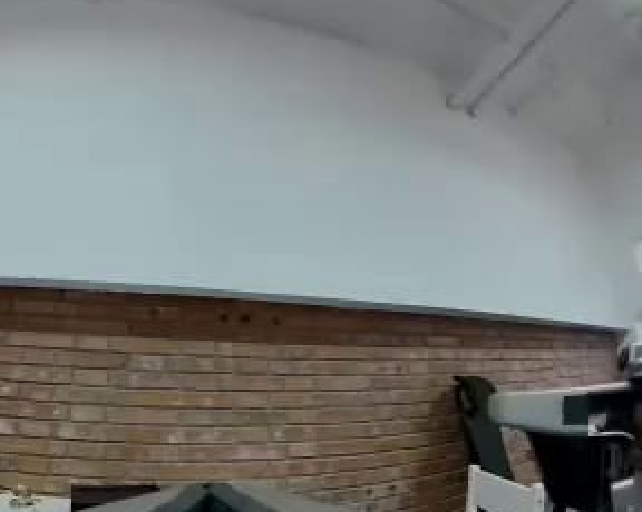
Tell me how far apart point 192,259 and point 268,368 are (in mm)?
462

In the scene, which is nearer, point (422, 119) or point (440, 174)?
point (440, 174)

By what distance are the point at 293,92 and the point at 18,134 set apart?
1210 millimetres

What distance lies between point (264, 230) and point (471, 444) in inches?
46.11

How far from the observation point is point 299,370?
3.847ft

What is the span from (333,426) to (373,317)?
0.472 m

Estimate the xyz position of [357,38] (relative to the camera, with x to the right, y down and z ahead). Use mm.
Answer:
(305, -1385, 2111)

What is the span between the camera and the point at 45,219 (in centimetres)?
83.4

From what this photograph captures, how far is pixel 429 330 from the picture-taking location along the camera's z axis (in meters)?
1.533

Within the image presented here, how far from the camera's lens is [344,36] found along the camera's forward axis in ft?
6.825

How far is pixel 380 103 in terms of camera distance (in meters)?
1.862

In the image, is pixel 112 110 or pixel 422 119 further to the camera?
pixel 422 119

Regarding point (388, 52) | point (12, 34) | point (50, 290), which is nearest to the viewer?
point (50, 290)

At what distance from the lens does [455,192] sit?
1.817m

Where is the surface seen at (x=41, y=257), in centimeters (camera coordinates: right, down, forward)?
(-82.8, -2.5, 78.3)

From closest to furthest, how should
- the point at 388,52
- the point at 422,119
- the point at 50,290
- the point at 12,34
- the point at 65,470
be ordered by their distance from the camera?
the point at 65,470, the point at 50,290, the point at 12,34, the point at 422,119, the point at 388,52

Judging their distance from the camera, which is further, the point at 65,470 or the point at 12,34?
the point at 12,34

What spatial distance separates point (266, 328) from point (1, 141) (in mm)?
1238

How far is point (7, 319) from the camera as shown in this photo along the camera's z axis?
0.760 m

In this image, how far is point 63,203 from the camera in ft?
2.897

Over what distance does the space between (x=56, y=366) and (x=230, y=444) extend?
0.632 m

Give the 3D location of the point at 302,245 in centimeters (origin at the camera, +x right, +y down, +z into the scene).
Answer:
(-6.5, -3.6, 122.2)

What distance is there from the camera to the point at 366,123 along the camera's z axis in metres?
1.715
